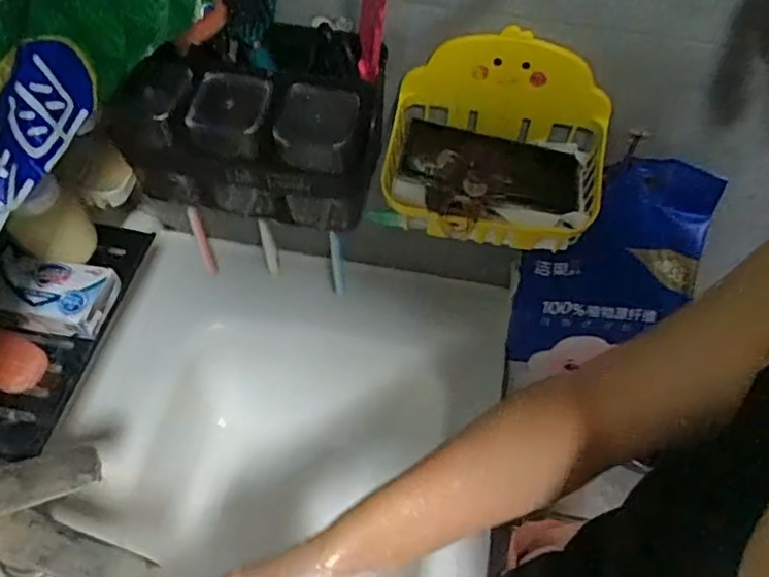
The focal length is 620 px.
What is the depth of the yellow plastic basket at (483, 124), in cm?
55.0
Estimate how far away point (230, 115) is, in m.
0.498
